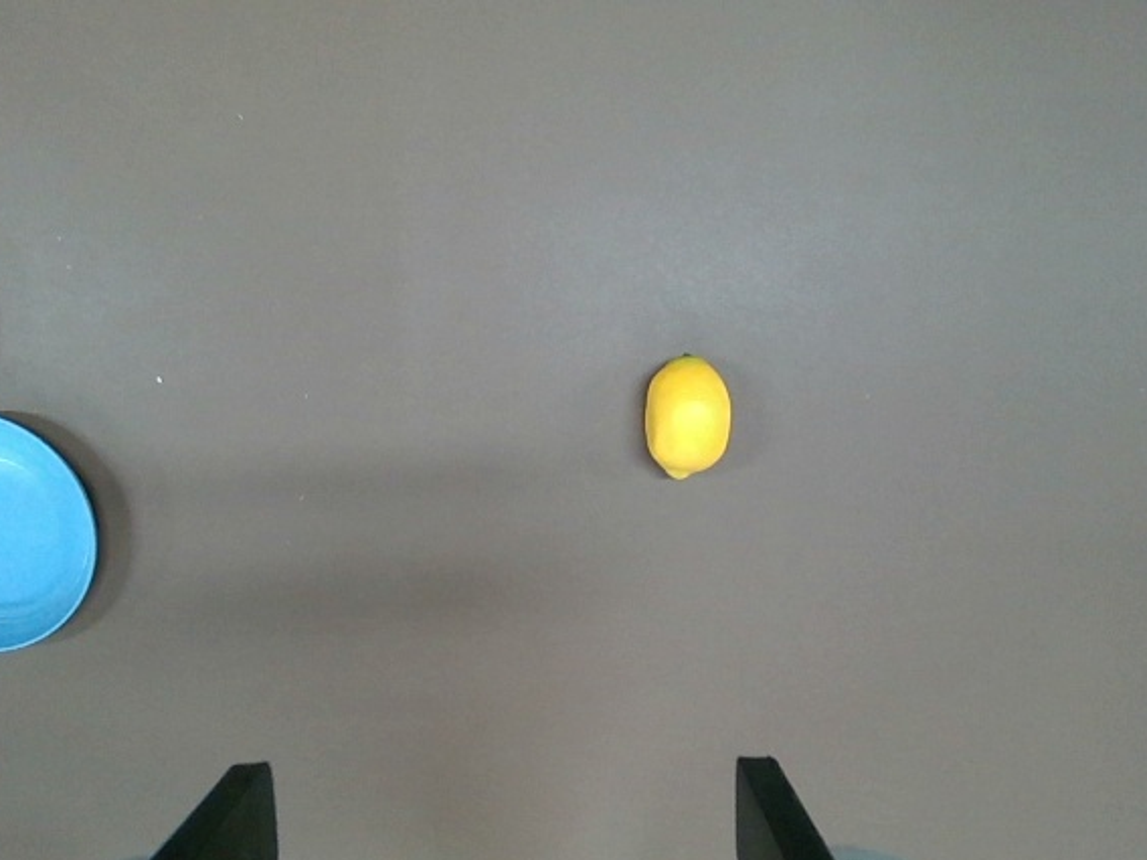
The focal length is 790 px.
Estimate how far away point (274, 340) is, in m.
0.606
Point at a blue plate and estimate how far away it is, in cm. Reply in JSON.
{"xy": [1, 537], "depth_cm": 62.8}
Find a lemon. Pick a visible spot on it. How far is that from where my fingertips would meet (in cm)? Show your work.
Where the fingertips would meet: pixel (505, 773), depth ≈ 16.4 cm
Lemon: pixel (688, 403), depth ≈ 54.6 cm
Forward = object depth − fingertip depth = 54.6 − 16.4 = 38.2 cm
Right of the fingertips ≈ 10.2 cm
Down from the fingertips ≈ -11.9 cm
Total distance = √(forward² + right² + down²) = √(38.2² + 10.2² + (-11.9)²) = 41.3 cm
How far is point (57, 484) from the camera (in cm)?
61.6
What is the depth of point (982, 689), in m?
0.647
